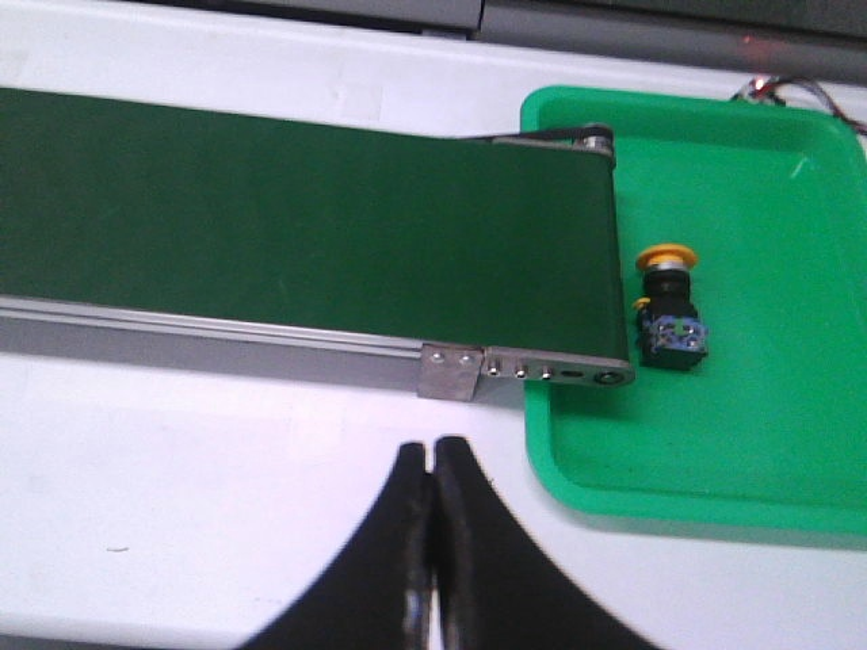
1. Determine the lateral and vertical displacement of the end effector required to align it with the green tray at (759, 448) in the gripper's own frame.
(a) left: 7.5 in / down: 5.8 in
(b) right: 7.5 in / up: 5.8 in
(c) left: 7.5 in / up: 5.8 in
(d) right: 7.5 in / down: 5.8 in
d
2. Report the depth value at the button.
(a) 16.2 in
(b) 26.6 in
a
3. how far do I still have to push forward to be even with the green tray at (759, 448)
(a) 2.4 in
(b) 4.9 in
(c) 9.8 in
c
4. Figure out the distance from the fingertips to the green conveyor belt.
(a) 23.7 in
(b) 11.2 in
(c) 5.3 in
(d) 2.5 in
b
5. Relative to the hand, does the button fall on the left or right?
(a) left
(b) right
b
